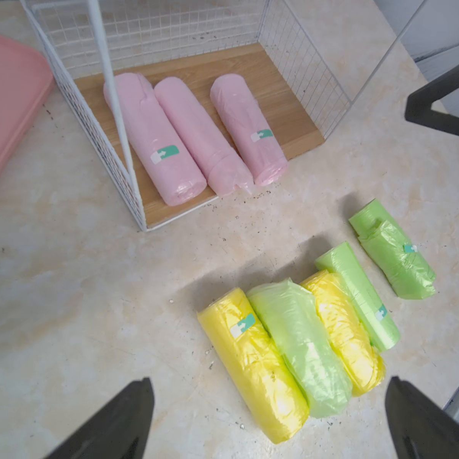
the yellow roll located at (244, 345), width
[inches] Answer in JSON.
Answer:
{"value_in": 1.9}
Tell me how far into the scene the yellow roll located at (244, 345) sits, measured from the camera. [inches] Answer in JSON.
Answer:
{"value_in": 9.5}
